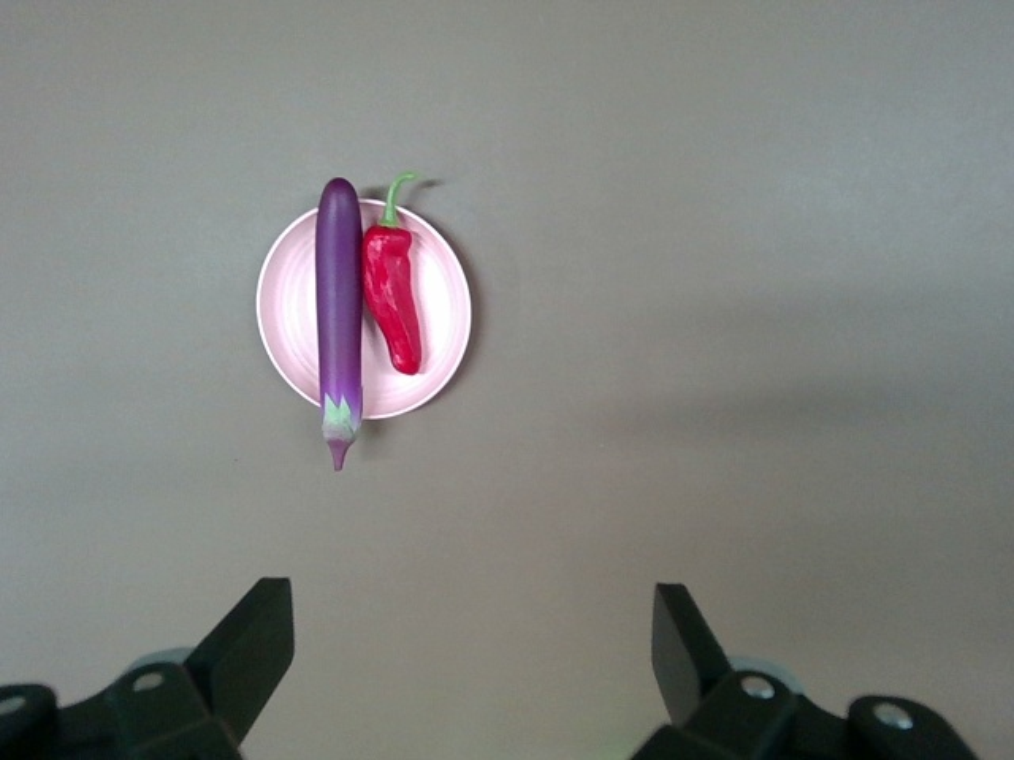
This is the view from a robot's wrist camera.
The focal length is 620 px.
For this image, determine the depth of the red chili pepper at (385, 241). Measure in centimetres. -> 52.2 cm
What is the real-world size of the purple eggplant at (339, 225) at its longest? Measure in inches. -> 9.9 in
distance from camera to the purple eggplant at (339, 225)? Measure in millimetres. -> 507 mm
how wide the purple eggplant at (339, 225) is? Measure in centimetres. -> 3.6 cm
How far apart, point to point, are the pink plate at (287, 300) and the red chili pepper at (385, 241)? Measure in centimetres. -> 12.4 cm
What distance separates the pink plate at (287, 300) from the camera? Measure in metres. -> 0.576 m
